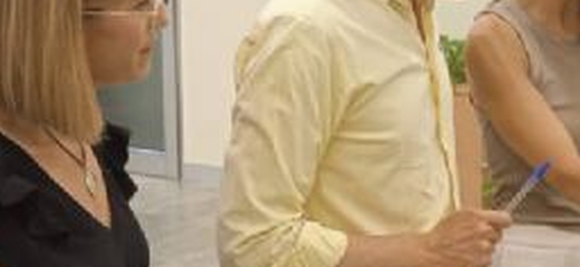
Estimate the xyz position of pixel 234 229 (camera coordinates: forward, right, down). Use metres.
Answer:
(1.46, -0.06, 0.11)

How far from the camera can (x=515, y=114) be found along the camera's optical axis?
1894 mm

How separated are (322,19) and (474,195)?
300 centimetres

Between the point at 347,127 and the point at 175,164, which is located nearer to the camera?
the point at 347,127

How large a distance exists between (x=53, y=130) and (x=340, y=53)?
0.34 metres

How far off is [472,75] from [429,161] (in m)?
0.48

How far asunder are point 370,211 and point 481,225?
0.15 m

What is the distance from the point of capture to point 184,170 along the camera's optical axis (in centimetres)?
582

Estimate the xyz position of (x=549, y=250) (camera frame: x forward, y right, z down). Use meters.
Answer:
(1.97, 0.43, 0.19)

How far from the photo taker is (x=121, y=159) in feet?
5.29

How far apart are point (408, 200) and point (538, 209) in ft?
1.79

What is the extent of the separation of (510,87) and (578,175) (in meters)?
0.18

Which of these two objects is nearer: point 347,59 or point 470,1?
point 347,59

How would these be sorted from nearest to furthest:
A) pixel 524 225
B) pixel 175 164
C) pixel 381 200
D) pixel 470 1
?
pixel 381 200 → pixel 524 225 → pixel 470 1 → pixel 175 164

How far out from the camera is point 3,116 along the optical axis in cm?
135

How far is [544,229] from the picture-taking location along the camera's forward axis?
199 cm

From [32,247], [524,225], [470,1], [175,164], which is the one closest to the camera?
[32,247]

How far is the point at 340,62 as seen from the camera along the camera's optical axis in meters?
1.45

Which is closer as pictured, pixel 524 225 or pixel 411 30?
pixel 411 30

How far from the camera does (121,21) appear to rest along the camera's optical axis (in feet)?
4.43

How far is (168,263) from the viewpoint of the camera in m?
4.60

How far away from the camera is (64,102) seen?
1.32 meters

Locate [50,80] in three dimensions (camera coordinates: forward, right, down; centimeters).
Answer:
(131, -25, -6)
